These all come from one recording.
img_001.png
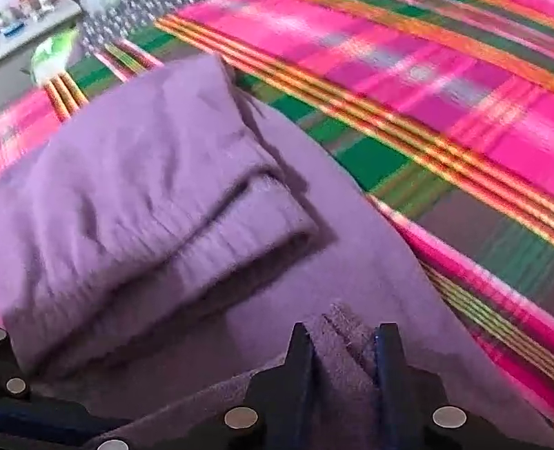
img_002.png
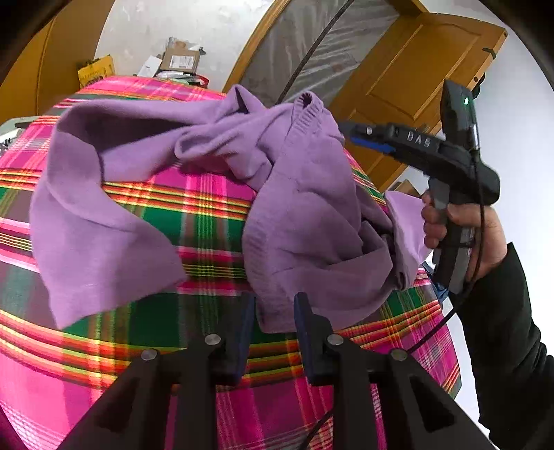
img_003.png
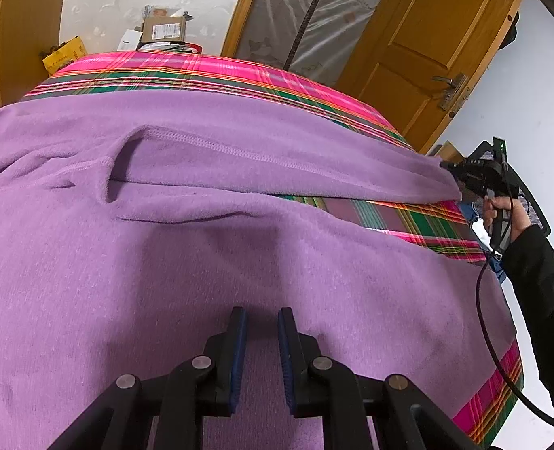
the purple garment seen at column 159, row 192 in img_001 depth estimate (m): 0.20
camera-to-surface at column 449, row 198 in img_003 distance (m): 0.35
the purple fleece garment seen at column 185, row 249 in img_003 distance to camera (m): 0.13
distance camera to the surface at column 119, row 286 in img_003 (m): 0.10
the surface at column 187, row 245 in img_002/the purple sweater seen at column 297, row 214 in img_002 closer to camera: surface at column 187, row 245 in img_002
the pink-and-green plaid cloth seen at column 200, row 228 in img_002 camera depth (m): 0.18
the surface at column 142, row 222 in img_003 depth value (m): 0.13
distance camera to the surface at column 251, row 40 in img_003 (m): 1.23
